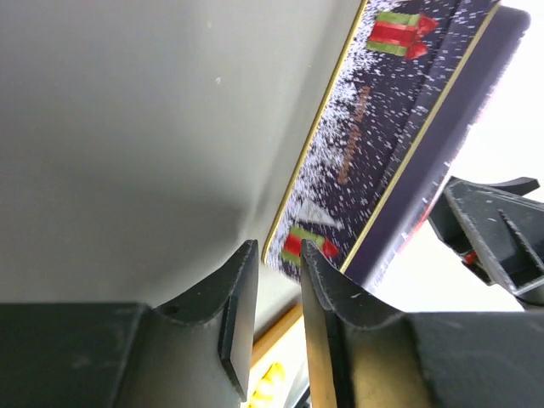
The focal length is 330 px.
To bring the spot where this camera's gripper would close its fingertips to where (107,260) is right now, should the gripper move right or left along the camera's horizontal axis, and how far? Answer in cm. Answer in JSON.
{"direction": "left", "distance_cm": 4.5}

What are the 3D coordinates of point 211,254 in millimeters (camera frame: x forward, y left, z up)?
(130, 26, -20)

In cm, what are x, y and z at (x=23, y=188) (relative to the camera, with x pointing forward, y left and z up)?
(6.1, 4.7, 0.3)

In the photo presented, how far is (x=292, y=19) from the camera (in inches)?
4.45

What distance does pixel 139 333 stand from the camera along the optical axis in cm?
3.3

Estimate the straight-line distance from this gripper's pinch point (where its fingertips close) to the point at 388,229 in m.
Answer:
0.05

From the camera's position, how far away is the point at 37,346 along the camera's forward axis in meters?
0.03

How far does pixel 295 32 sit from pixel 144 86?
0.07 m

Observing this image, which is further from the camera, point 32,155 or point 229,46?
point 229,46

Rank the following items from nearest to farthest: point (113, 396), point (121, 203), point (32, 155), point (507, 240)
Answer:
1. point (113, 396)
2. point (32, 155)
3. point (121, 203)
4. point (507, 240)

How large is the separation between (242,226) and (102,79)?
0.09 m

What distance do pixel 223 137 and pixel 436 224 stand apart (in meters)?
0.27

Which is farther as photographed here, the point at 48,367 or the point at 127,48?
the point at 127,48

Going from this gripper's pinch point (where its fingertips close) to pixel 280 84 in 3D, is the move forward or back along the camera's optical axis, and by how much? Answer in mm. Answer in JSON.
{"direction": "back", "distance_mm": 27}

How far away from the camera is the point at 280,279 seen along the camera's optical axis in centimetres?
21.8

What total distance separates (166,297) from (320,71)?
11.3 centimetres

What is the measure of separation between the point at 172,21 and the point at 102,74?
0.068ft

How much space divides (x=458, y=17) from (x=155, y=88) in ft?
0.45

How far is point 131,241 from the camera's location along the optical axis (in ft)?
0.30

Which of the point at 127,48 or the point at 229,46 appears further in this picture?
the point at 229,46

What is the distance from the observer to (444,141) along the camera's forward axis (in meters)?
0.15

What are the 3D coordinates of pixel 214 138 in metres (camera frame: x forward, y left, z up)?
(0.104, 0.019, 0.021)

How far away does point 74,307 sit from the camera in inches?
1.36

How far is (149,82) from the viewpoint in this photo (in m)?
0.07

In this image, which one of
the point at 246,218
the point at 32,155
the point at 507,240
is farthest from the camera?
the point at 507,240

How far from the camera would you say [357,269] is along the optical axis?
0.541ft

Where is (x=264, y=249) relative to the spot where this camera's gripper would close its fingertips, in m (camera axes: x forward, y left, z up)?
(0.030, 0.007, -0.005)
